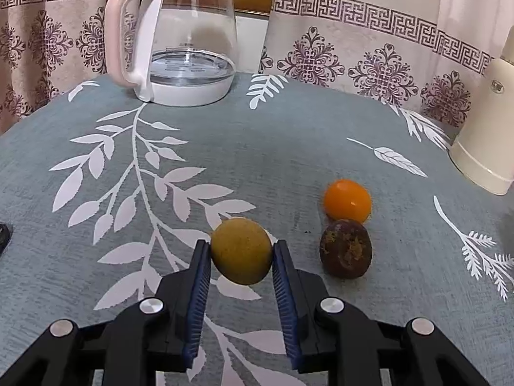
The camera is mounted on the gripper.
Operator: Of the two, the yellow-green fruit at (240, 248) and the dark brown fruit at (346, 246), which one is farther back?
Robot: the dark brown fruit
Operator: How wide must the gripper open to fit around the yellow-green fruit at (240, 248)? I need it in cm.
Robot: 2.4 centimeters
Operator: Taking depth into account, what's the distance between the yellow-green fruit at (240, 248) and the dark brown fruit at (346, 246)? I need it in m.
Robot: 0.106 meters
